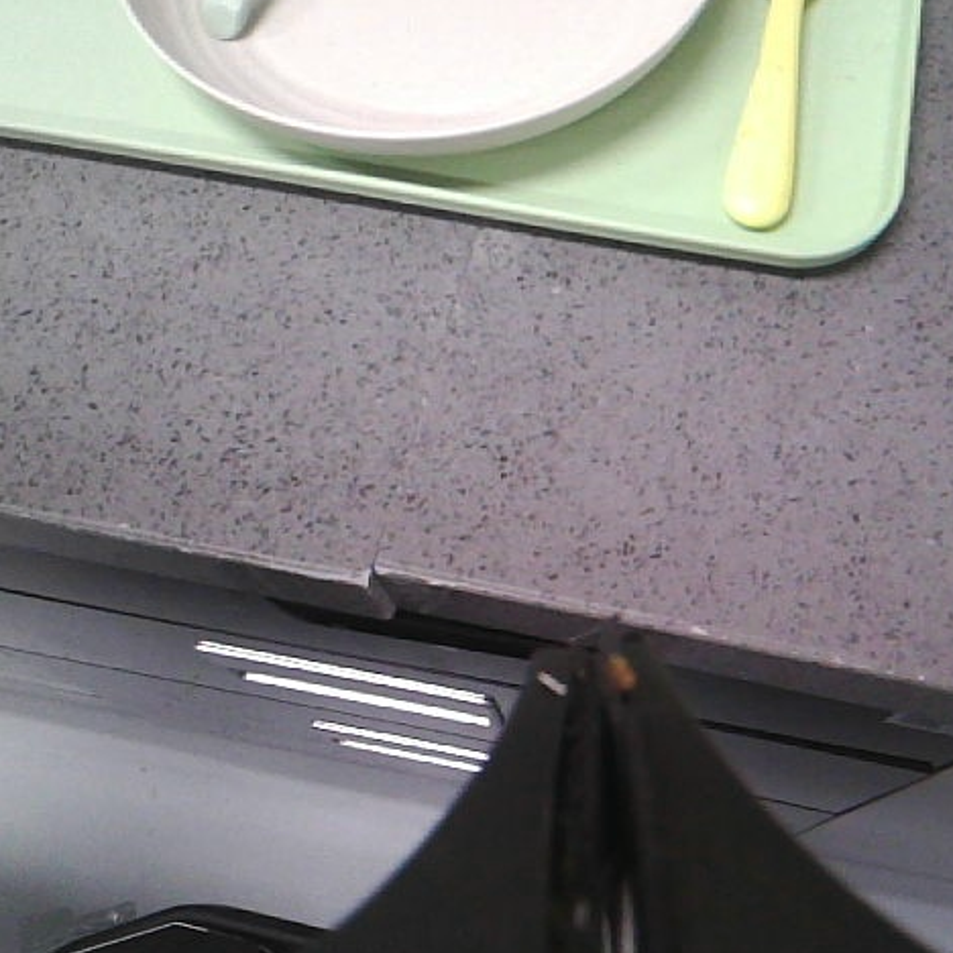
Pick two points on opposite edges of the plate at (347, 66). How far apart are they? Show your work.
True size ≈ 15.6 cm
Edges: (176, 69), (648, 69)
Size in pixels = 648 - 176 = 472 px
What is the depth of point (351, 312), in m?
0.330
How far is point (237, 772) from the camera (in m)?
1.136
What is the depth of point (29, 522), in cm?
30.5
